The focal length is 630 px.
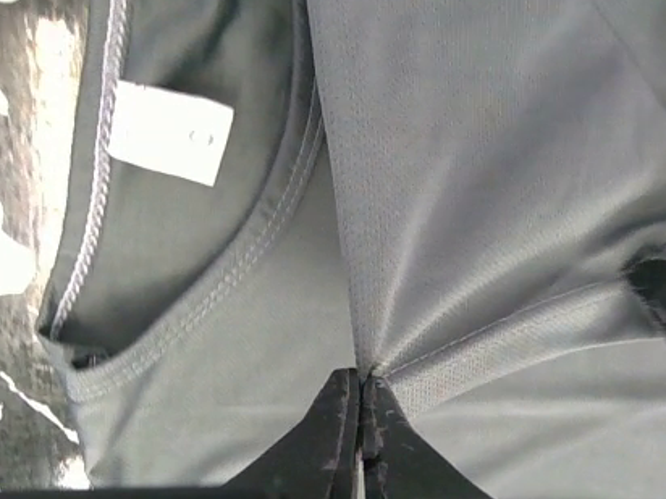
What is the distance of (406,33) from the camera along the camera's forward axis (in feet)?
0.576

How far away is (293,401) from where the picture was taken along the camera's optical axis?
234mm

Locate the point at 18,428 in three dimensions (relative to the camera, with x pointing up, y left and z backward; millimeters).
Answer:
(-62, 108, -218)

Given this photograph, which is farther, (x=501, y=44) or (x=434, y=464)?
(x=501, y=44)

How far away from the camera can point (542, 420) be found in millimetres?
263

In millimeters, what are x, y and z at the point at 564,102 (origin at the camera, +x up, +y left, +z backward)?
(45, -71, -192)

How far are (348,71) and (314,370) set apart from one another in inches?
4.27

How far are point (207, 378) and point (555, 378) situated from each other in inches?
5.52

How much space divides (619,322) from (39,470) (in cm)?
21.0

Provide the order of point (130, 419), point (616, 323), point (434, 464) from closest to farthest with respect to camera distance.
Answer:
point (434, 464), point (616, 323), point (130, 419)

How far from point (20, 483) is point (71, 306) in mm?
78

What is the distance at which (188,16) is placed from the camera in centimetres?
17.5

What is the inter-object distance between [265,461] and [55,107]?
131mm

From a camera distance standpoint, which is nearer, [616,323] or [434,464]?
[434,464]

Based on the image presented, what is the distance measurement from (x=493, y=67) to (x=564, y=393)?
0.476 ft

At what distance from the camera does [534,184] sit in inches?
7.60

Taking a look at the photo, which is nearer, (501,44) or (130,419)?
(501,44)

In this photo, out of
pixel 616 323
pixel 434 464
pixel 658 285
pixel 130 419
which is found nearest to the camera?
pixel 434 464

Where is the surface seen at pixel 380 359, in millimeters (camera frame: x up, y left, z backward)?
(-29, -12, -162)

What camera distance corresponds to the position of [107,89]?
0.582ft

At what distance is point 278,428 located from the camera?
23.8 centimetres

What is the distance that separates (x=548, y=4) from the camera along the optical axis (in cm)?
18.3

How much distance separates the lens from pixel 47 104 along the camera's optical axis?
17.8 centimetres
